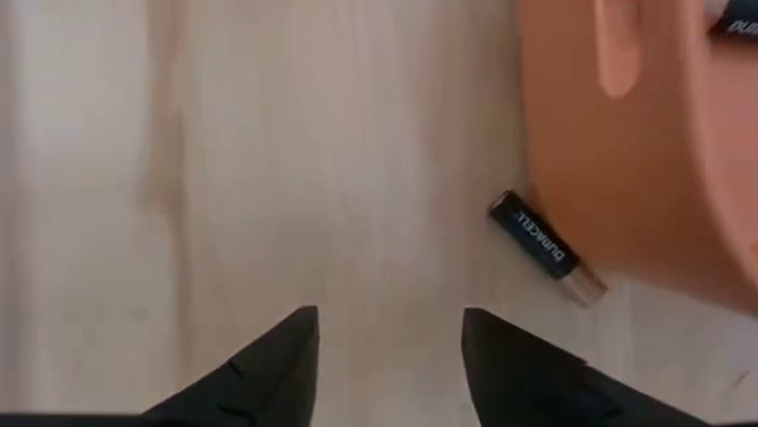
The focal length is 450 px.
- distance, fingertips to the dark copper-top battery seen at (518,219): 5.3 cm
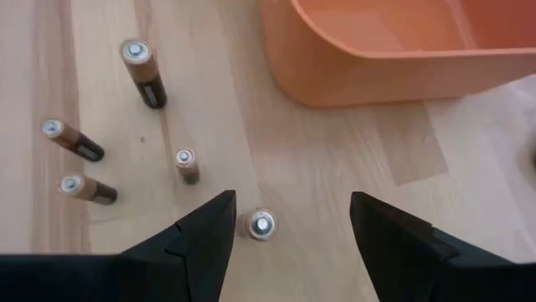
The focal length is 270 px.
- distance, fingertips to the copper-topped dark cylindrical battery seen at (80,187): 8.6 cm
